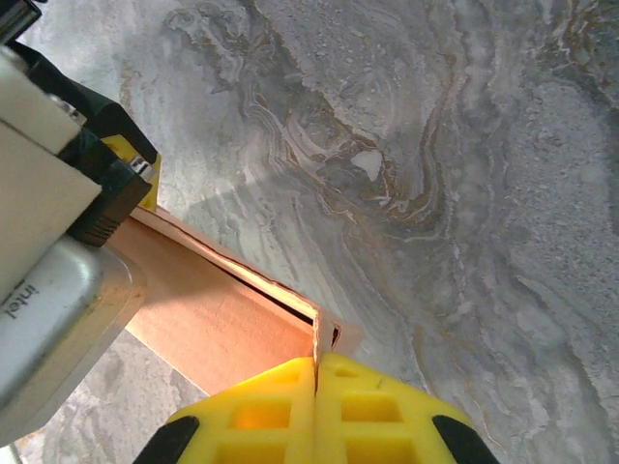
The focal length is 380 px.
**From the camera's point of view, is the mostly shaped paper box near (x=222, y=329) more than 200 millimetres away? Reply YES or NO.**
NO

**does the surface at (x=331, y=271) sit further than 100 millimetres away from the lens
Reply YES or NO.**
YES

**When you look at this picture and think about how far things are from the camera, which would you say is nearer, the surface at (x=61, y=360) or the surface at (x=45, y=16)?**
the surface at (x=61, y=360)

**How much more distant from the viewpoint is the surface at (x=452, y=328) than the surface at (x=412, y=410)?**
approx. 141 millimetres

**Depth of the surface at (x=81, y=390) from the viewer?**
approx. 240 millimetres

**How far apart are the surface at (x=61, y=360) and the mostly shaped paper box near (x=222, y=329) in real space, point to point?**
approx. 62 millimetres

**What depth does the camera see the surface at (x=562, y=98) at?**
approx. 228 millimetres

